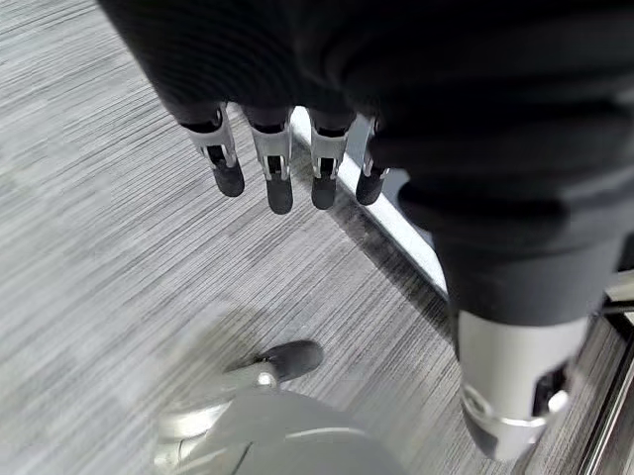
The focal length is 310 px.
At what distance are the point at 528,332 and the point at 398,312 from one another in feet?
1.84

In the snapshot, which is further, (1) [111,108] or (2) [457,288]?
(1) [111,108]

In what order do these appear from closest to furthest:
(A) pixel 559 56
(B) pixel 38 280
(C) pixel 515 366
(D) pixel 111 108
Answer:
(A) pixel 559 56 < (C) pixel 515 366 < (B) pixel 38 280 < (D) pixel 111 108

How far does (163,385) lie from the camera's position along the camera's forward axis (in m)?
0.49

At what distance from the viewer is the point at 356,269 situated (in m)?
0.61

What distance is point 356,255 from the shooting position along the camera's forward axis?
2.025 ft

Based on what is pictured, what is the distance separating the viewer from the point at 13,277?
478mm

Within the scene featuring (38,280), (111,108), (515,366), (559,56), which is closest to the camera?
(559,56)

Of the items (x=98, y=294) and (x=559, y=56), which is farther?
(x=98, y=294)

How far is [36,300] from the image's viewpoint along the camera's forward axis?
1.571ft

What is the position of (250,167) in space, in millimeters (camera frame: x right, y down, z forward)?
(-146, -173, 613)

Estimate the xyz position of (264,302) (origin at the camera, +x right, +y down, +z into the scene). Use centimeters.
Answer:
(-10.7, 8.4, 55.2)

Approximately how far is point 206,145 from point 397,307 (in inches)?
21.11

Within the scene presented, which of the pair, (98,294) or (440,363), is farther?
(440,363)

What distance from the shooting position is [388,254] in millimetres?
634

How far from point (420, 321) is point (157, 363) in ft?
1.55

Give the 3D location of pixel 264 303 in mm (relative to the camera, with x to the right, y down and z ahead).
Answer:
(-107, 86, 552)

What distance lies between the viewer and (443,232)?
0.06 meters

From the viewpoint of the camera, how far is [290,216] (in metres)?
0.61

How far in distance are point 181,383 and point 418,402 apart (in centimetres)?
40.9

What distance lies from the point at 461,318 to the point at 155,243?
565 millimetres

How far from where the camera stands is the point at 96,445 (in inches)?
17.86
